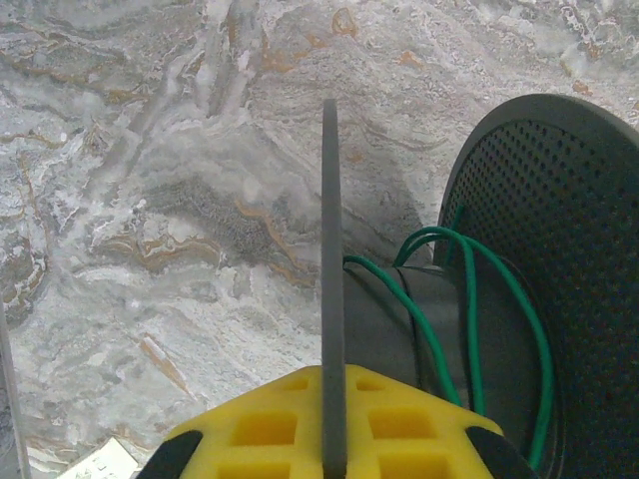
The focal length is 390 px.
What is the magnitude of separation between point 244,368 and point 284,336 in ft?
0.125

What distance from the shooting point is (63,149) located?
0.812ft

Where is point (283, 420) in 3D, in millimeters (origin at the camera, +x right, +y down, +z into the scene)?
(-8, 33, 71)

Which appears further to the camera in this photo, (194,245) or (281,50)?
(194,245)

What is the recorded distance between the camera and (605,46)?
21.3 centimetres

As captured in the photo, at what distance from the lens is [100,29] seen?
230mm

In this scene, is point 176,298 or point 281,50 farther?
point 176,298

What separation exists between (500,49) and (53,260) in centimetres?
31.2

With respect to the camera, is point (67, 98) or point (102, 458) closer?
point (67, 98)

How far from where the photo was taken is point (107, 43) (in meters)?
0.232

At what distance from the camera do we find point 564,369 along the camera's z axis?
0.126m

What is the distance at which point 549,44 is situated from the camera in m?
0.215

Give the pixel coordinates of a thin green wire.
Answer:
(469, 299)

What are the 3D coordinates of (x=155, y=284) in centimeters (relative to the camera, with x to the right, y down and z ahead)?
(-11.4, 3.0, 26.2)

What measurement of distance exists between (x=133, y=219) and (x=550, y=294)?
0.778 ft

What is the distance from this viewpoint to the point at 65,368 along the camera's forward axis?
281 millimetres

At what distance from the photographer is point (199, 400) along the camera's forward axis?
0.913ft

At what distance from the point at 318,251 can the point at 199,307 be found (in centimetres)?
9.0
